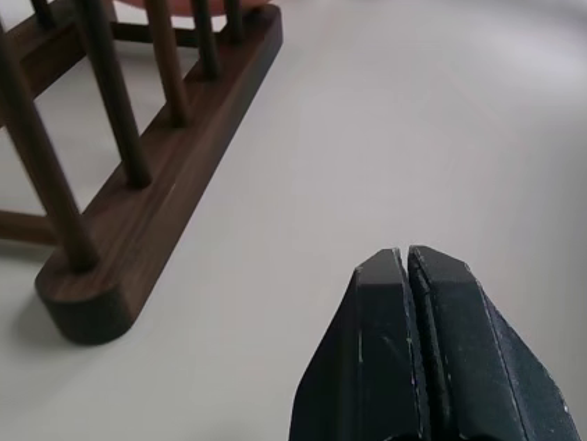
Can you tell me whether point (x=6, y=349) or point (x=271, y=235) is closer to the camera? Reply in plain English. Point (x=6, y=349) is nearer.
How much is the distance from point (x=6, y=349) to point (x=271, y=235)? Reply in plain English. About 8.8 cm, straight-line.
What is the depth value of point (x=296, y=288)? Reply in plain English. I'd say 18.1 cm.
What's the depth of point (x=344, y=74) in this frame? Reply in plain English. Close to 28.9 cm.
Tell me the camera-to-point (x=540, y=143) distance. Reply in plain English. About 23.8 cm from the camera.
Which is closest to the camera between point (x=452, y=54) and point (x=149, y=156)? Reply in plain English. Looks like point (x=149, y=156).
